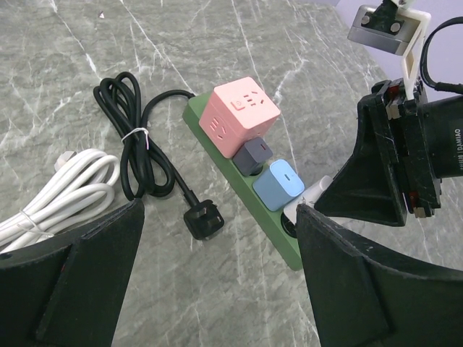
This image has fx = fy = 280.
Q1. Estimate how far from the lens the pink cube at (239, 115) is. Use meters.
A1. Maybe 0.292 meters.

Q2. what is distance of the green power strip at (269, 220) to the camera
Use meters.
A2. Roughly 0.326 meters.

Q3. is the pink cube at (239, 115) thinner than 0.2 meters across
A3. yes

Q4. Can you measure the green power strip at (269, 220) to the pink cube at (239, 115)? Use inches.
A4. Around 4.9 inches.

